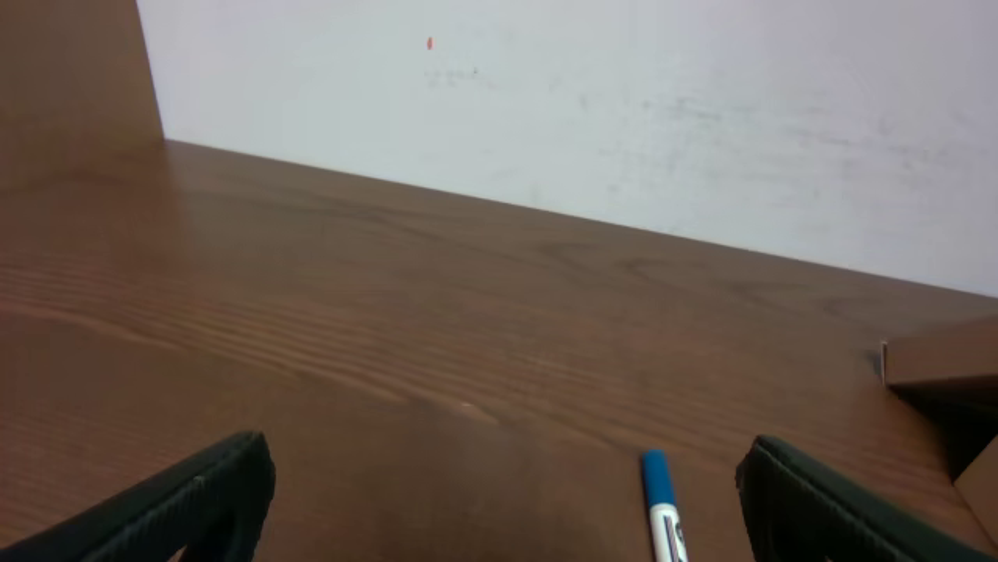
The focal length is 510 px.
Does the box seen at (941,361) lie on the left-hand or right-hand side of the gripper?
right
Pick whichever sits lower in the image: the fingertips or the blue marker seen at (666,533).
the blue marker seen at (666,533)
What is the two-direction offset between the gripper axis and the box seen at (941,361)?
right by 32.9 centimeters, down by 14.7 centimeters
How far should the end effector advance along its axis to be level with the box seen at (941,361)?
24.2 centimeters
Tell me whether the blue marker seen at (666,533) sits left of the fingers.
no
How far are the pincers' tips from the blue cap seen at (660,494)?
21.7 centimeters
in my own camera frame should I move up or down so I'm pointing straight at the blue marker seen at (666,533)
down
